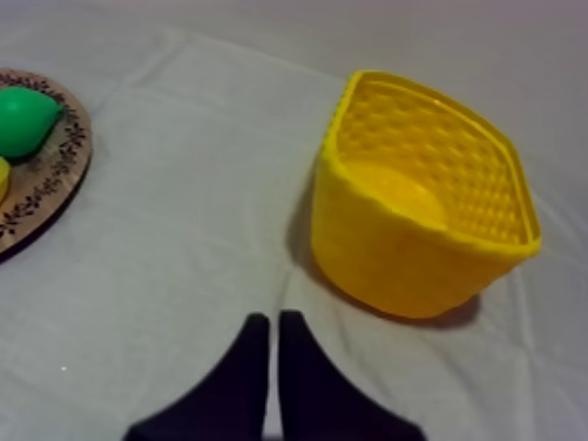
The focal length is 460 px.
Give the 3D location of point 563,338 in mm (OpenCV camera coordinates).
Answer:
(270, 118, 388)

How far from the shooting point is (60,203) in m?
0.319

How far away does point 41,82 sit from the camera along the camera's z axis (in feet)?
1.383

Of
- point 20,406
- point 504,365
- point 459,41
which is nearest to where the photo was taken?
point 20,406

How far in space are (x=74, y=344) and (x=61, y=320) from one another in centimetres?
2.0

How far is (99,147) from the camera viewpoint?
39.1 cm

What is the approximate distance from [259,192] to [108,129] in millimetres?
163

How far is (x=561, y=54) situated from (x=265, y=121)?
436mm

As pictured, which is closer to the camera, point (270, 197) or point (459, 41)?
point (270, 197)

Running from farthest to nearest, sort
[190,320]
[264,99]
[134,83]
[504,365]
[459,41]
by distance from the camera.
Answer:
1. [459,41]
2. [264,99]
3. [134,83]
4. [504,365]
5. [190,320]

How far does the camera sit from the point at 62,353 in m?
0.251

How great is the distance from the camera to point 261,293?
13.02 inches

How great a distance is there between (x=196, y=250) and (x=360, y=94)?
210 mm

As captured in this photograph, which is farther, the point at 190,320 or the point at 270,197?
the point at 270,197

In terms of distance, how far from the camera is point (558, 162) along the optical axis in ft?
2.082

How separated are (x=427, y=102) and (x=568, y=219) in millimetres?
295

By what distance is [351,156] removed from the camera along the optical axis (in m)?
0.465

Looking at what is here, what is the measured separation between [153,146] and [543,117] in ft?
1.798

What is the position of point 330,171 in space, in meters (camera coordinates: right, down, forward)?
(0.023, -0.031, 0.290)

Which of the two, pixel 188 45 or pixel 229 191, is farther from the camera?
pixel 188 45

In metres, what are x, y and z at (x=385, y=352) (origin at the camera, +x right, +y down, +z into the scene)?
(0.068, 0.098, 0.324)

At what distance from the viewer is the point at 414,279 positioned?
308mm

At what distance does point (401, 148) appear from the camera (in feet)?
1.537
